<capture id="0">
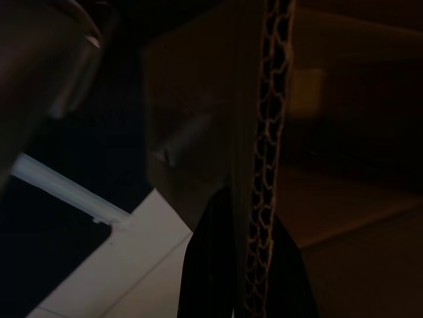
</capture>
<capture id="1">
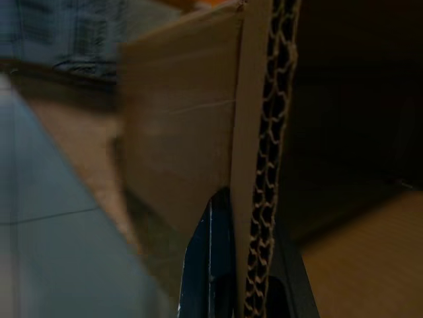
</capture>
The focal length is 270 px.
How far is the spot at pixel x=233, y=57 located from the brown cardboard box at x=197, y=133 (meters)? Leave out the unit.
0.034

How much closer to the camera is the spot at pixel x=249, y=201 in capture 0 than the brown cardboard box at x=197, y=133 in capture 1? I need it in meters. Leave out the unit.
0.042

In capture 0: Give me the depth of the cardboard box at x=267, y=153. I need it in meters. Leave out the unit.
0.068

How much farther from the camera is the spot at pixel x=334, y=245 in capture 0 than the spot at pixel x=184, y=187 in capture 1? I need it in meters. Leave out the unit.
0.055

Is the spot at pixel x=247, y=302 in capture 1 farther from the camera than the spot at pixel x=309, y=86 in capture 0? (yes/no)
no

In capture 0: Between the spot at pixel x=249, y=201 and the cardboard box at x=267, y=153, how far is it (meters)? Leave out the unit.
0.013

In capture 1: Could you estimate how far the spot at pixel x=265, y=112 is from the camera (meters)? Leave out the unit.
0.067

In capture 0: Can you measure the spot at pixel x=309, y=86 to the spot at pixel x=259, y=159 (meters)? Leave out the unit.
0.310

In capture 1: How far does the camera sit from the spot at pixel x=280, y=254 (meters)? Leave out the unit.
0.072

